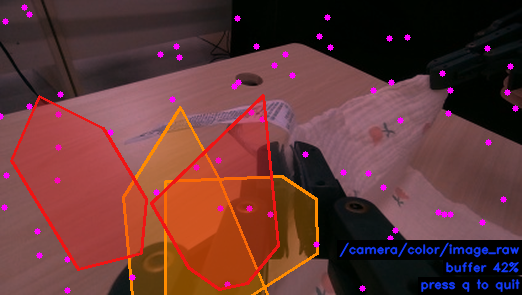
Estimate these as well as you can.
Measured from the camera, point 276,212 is 78 millimetres away.
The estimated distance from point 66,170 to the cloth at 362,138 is 293 millimetres.
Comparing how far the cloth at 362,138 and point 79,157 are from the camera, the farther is point 79,157.
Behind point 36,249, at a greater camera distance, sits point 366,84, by 326 millimetres.
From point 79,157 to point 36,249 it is 105 millimetres.
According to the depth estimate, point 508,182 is 365 millimetres from the camera.
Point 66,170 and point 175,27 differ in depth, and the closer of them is point 66,170.
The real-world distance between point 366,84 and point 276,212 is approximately 526 millimetres.
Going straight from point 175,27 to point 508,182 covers 1632 millimetres.
